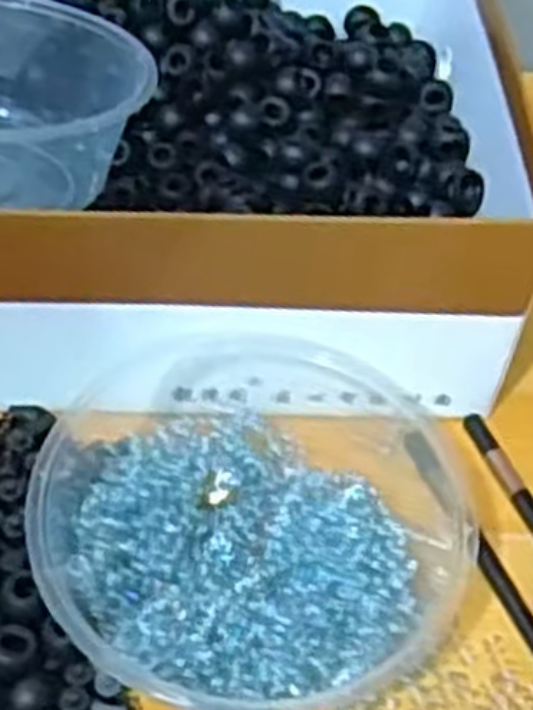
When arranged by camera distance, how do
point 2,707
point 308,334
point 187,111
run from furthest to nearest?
point 187,111, point 308,334, point 2,707

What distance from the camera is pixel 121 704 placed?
378 mm

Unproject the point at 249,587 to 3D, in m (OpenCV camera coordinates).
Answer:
(-0.006, 0.079, 0.390)

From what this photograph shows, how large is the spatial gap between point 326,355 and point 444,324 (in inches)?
1.94

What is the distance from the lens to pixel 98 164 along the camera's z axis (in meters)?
0.475

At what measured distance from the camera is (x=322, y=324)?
457mm

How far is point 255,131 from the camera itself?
518 millimetres

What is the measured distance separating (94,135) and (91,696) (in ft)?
0.738

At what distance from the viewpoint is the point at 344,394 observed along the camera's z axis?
1.518 ft

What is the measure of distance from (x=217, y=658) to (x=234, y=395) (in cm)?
12.3

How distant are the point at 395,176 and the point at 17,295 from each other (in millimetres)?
180

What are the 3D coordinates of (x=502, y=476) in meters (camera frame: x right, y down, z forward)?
(0.093, 0.048, 0.457)

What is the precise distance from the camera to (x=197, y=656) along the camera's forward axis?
1.202ft

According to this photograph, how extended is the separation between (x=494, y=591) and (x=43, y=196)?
240mm

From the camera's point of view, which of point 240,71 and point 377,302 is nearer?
point 377,302

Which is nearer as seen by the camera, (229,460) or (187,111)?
(229,460)

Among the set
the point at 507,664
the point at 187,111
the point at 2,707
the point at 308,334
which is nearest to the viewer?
the point at 2,707

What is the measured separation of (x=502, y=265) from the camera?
40.7 cm

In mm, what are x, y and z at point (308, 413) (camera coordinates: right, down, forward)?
(17, 23, 464)

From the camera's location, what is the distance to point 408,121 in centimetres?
52.9

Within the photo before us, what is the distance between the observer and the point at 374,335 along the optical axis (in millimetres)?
460

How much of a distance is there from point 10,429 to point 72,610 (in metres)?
0.114

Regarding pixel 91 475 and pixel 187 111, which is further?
pixel 187 111
